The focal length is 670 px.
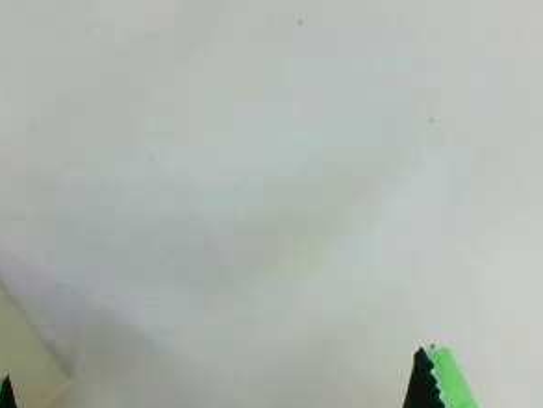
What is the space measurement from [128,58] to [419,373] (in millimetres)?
166

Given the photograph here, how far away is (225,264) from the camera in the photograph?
0.780 feet

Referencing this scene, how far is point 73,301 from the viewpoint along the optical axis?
0.778ft

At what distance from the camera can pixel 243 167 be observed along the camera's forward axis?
0.240 meters

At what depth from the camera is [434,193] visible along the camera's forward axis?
239 mm

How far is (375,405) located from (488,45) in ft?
0.456

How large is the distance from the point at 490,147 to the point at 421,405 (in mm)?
139

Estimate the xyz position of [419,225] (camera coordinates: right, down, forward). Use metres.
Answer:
(0.054, 0.007, 0.238)

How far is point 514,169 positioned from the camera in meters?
0.239

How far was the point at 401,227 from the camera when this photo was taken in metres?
0.238

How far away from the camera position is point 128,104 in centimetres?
24.2

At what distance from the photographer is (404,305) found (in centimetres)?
23.6

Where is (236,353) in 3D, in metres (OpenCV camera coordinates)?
(-0.012, 0.053, 0.235)

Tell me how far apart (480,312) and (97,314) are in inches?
5.51

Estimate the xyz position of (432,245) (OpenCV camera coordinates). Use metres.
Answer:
(0.058, 0.015, 0.238)

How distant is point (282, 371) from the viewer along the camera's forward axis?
0.235 m

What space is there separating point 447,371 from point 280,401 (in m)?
0.121

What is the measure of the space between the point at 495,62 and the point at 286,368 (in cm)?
13.7
